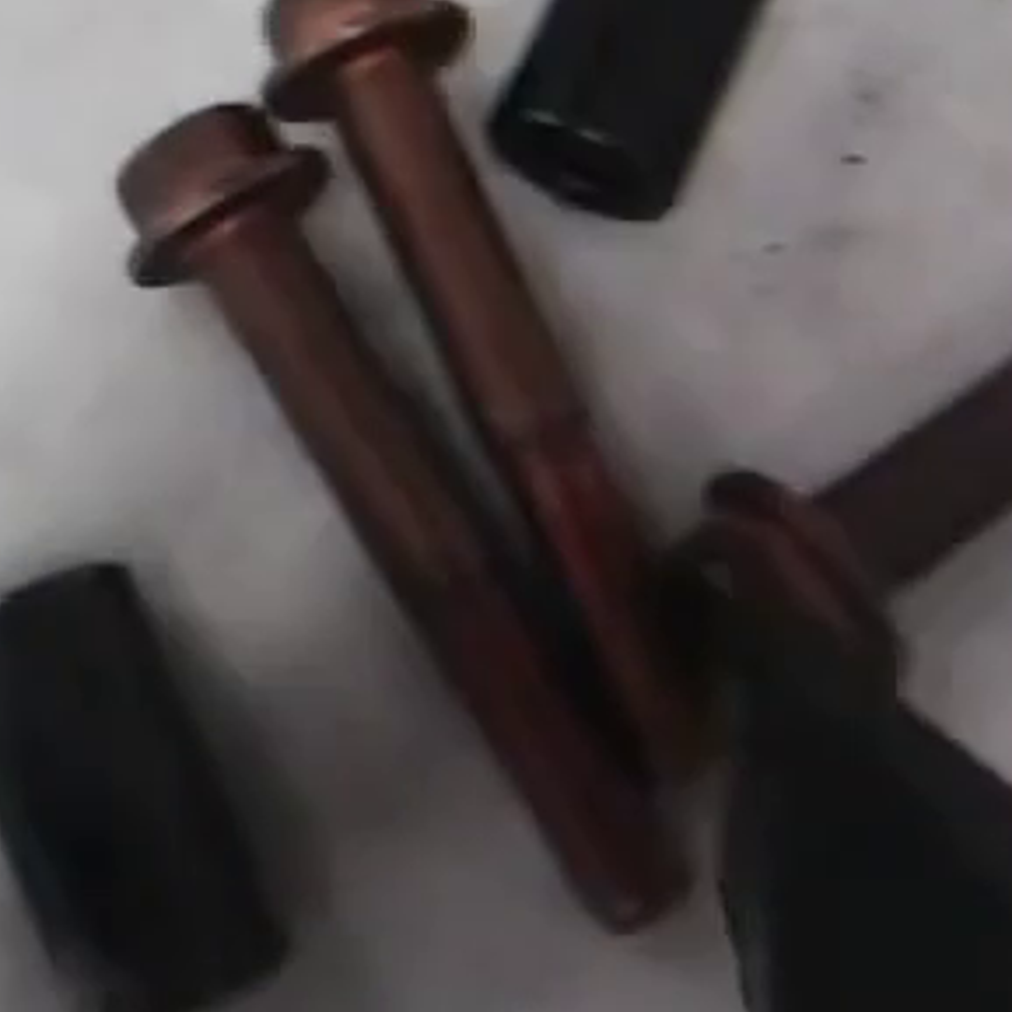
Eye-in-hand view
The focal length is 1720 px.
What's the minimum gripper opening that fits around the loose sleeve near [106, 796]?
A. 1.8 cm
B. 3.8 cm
A

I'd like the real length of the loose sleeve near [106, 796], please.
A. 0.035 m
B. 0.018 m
A

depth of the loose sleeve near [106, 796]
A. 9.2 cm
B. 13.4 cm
B

